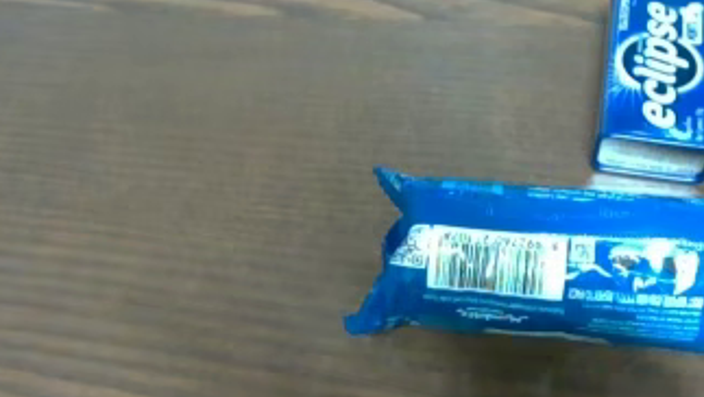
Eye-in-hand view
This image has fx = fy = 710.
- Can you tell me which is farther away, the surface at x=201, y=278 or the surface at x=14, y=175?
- The surface at x=14, y=175, I'd say.
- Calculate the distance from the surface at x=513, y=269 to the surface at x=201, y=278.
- 10.8cm
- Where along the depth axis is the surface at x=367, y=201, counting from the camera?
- It's about 24.9cm away.
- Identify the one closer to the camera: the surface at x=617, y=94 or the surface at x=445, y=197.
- The surface at x=445, y=197 is closer.
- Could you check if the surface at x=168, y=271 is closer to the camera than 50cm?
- yep
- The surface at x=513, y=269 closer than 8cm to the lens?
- nope
